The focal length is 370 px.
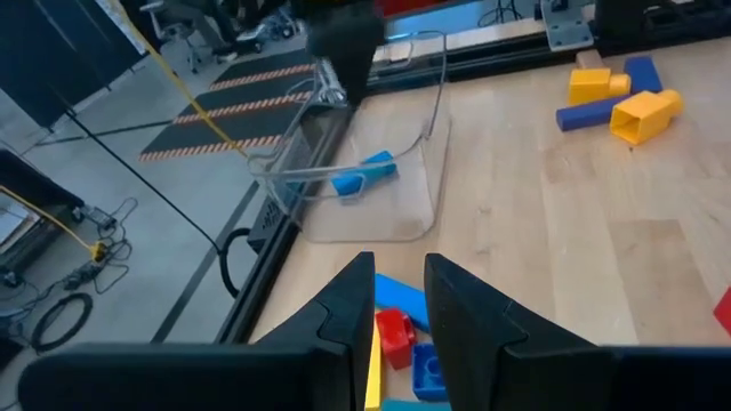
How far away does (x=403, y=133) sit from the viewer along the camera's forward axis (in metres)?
0.494

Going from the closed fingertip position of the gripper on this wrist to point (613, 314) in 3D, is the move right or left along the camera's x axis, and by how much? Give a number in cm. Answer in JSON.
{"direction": "right", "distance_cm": 16.0}

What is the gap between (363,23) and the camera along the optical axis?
245 mm

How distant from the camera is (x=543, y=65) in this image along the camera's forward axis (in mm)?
498

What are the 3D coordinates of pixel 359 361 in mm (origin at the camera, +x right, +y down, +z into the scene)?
(-2, 28, 68)

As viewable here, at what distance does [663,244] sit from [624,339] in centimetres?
8.8

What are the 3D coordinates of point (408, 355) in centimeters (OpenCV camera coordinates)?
(2.9, 10.5, 26.6)

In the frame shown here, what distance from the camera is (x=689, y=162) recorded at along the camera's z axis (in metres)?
0.322

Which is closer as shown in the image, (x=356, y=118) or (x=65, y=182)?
(x=356, y=118)

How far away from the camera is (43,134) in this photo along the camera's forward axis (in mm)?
3978

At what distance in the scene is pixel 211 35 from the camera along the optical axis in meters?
3.940

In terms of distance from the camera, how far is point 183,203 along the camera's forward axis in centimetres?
220.7

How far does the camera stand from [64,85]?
3.893 metres

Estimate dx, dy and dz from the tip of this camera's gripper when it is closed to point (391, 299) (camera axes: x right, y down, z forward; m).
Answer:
(0.008, 0.055, 0.193)

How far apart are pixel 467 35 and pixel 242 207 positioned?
1601 mm

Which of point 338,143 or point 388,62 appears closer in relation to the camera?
point 338,143

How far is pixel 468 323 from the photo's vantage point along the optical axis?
73 mm

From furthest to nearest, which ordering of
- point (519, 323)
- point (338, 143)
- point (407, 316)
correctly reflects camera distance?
point (338, 143) → point (407, 316) → point (519, 323)

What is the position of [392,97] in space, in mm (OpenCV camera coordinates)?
(37, -173, 573)

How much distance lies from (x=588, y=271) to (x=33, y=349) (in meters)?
2.305

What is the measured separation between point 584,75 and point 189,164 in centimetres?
259.6

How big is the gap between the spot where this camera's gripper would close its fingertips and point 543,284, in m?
0.219

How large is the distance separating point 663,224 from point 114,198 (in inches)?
118.90

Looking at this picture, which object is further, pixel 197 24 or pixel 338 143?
pixel 197 24

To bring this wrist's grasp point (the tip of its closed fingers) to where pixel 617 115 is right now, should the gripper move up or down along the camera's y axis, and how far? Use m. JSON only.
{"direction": "up", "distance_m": 0.110}

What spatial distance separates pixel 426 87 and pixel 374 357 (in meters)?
0.421

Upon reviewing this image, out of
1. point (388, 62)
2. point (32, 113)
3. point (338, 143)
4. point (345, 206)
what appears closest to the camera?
point (345, 206)
